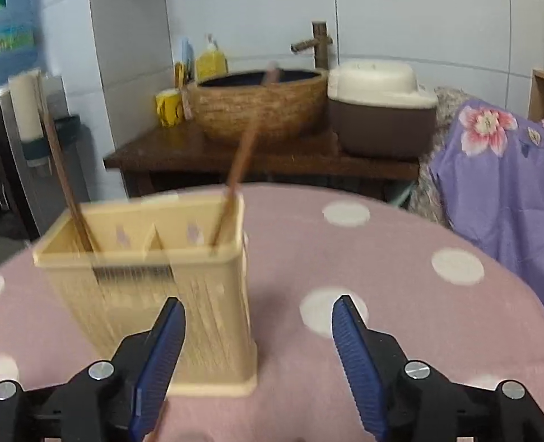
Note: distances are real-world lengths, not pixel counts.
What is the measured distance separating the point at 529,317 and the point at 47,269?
45.8 cm

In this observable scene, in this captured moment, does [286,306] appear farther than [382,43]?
No

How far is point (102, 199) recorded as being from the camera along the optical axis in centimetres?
101.9

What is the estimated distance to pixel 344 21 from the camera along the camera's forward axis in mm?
942

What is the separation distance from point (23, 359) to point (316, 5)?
1140 millimetres

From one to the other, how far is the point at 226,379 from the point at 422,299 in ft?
0.745

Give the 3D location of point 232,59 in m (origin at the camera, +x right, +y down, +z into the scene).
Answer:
(-0.131, -0.554, 1.088)

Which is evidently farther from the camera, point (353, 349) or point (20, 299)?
point (20, 299)

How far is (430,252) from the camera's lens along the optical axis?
42.0 cm

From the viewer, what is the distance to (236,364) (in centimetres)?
25.1

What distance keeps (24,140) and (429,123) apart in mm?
943

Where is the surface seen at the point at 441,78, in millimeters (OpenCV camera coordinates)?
(556, -462, 959)

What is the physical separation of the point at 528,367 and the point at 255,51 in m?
1.123

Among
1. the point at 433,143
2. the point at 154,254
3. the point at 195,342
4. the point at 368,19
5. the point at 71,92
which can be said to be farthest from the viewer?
the point at 368,19

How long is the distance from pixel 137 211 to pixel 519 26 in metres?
1.233

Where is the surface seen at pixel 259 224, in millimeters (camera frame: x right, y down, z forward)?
(-19, 6, 505)

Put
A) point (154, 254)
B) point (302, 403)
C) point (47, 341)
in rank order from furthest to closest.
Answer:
point (47, 341)
point (302, 403)
point (154, 254)

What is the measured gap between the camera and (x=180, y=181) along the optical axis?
95.6 cm

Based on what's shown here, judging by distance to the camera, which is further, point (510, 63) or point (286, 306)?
point (510, 63)

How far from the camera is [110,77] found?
83.8 cm

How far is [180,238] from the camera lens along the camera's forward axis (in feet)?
0.849

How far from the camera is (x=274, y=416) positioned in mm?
251

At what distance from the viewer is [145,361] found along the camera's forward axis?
8.3 centimetres
